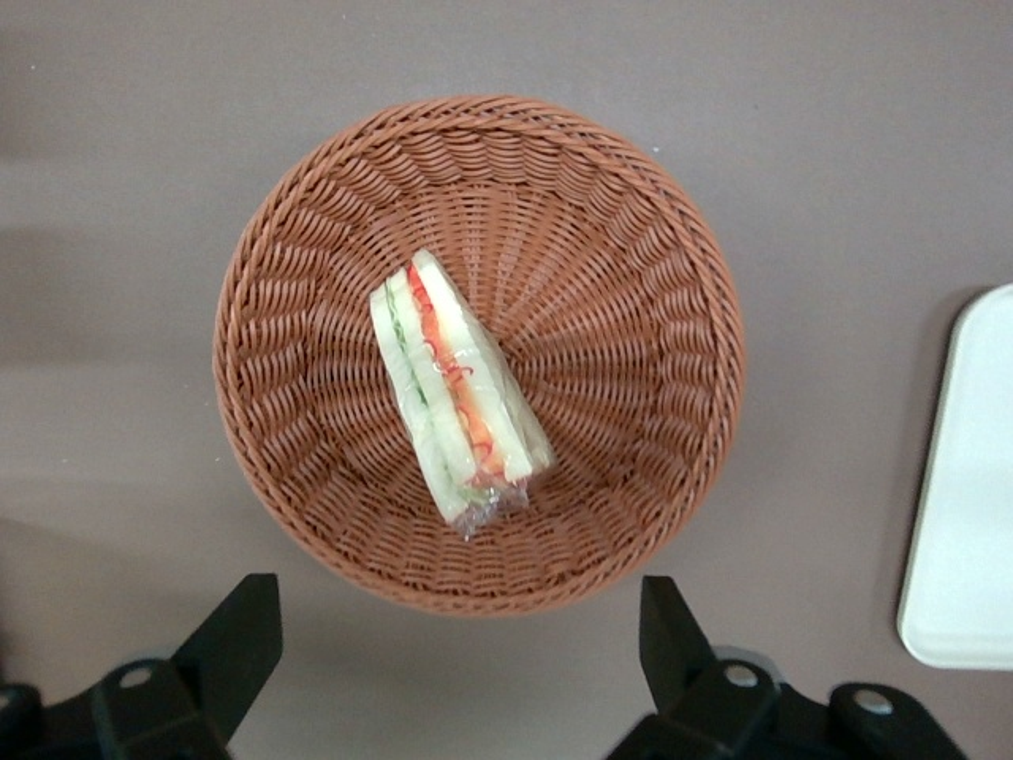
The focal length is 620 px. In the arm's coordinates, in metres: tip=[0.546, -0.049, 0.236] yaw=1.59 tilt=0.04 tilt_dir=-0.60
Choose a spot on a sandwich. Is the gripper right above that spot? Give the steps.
Sandwich: pixel (456, 398)
Where the gripper would land: (488, 454)
Error right in the image ~ -0.016 m
Error up in the image ~ 0.021 m
Image right, in the arm's axes = (cos(yaw), sin(yaw)) = (cos(1.59), sin(1.59)) = (-0.019, 1.000)
Image up, in the arm's axes = (-sin(yaw), cos(yaw)) = (-1.000, -0.019)
Move = error right * image right + error up * image up = -0.016 * (-0.019, 1.000) + 0.021 * (-1.000, -0.019) = (-0.021, -0.016) m
New position = tip + move = (0.546, -0.049) + (-0.021, -0.016) = (0.525, -0.065) m
Distance to move = sqrt((-0.021)**2 + (-0.016)**2) = 0.026 m
Lined up (within 0.02 m)? 0.026 >= 0.02, so no
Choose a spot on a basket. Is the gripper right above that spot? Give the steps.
Basket: pixel (665, 303)
Where the gripper would land: (488, 454)
Error right in the image ~ 0.099 m
Error up in the image ~ 0.061 m
Image right, in the arm's axes = (cos(yaw), sin(yaw)) = (cos(1.59), sin(1.59)) = (-0.019, 1.000)
Image up, in the arm's axes = (-sin(yaw), cos(yaw)) = (-1.000, -0.019)
Move = error right * image right + error up * image up = 0.099 * (-0.019, 1.000) + 0.061 * (-1.000, -0.019) = (-0.063, 0.098) m
New position = tip + move = (0.546, -0.049) + (-0.063, 0.098) = (0.483, 0.049) m
Distance to move = sqrt((-0.063)**2 + 0.098**2) = 0.117 m
Lined up (within 0.02 m)? 0.117 >= 0.02, so no
